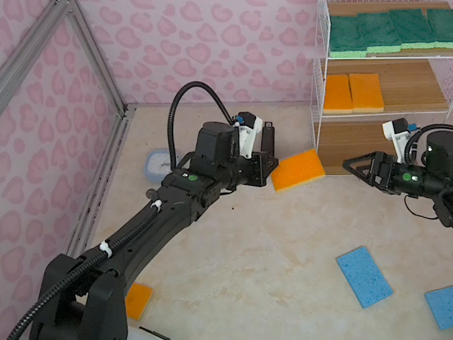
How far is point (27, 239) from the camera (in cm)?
83.8
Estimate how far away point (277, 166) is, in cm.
82.9
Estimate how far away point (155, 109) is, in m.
1.231
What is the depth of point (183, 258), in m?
0.915
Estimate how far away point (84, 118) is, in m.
1.079
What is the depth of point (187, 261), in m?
0.903
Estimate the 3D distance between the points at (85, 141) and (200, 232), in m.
0.442
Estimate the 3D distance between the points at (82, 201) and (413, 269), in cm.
90.1
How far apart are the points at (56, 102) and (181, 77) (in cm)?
36.0
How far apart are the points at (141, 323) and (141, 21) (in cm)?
75.5
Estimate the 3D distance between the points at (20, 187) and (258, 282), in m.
0.564
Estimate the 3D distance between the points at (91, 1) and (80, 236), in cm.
61.2
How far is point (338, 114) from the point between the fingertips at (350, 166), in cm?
14.0
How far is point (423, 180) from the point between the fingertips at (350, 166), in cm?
15.8
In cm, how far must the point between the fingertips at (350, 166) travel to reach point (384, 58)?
22.9
